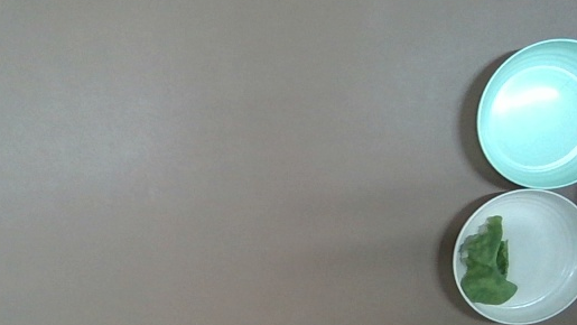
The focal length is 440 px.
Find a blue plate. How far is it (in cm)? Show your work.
Location: (530, 104)
Opposite edges: (529, 46), (529, 186)
Size in pixels = 186 - 46 = 140 px
Physical size ~ 18.7 cm
Distance from the camera = focal length * physical size / size in pixels = 440 * 18.7 / 140 = 58.8 cm
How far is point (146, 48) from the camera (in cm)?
60.5
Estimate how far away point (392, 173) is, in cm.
62.1
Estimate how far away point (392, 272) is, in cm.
64.2
